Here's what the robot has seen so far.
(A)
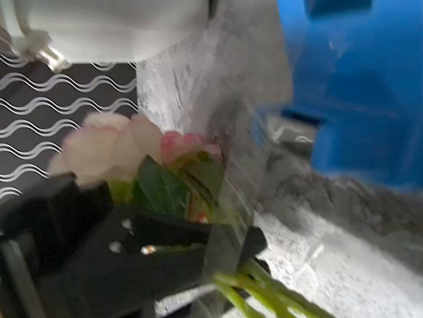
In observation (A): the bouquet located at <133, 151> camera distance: 19 centimetres.
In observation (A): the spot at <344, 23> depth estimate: 7 centimetres.
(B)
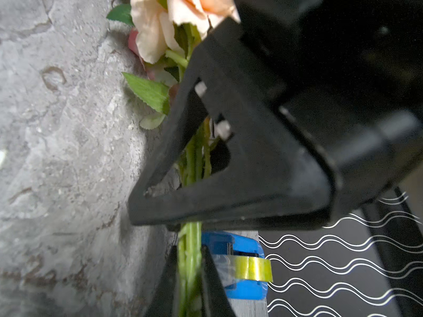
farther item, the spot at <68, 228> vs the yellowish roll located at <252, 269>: The yellowish roll located at <252, 269>.
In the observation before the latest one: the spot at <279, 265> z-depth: 16 centimetres.
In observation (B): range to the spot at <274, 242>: 46 centimetres.
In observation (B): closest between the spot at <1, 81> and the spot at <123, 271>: The spot at <1, 81>.
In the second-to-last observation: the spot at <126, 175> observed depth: 18 centimetres.
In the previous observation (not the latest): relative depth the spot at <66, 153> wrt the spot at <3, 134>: -41 centimetres.
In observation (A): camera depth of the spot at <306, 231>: 14 centimetres.
